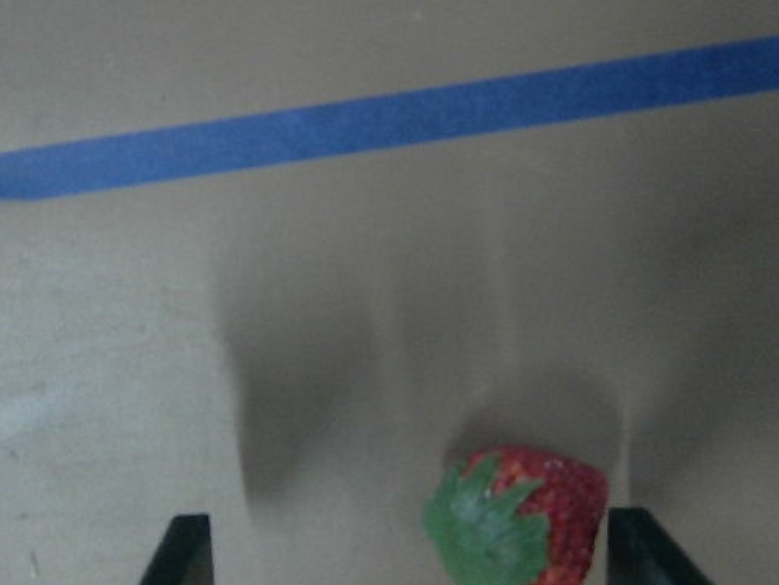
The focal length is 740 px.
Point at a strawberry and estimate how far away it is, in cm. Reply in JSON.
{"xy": [512, 515], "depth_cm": 13.4}
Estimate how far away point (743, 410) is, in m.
0.157
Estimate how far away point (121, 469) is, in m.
0.160
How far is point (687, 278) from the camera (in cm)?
15.0
